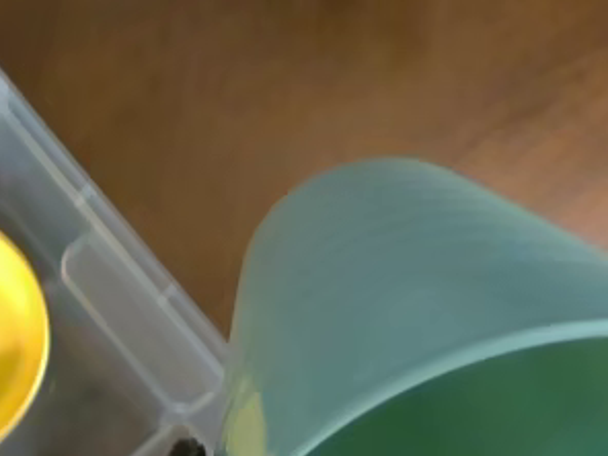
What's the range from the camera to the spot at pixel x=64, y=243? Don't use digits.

thirty-four centimetres

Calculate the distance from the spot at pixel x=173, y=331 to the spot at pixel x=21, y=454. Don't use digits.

fourteen centimetres

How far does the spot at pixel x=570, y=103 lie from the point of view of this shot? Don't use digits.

fifty-two centimetres

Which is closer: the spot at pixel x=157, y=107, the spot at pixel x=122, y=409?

the spot at pixel x=122, y=409

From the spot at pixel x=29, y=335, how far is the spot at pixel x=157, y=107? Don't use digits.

seventeen centimetres

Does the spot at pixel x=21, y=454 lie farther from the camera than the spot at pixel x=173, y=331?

yes

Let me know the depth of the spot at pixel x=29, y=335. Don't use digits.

thirty-one centimetres

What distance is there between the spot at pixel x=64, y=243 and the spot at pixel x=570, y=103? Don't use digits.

thirty-eight centimetres

